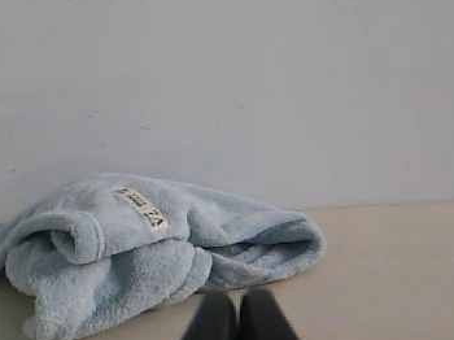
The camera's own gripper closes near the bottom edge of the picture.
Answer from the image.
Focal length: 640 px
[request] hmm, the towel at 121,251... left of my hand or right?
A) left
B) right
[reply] A
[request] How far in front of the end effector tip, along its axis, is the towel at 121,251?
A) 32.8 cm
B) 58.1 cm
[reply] A
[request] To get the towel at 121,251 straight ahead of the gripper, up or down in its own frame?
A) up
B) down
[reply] B
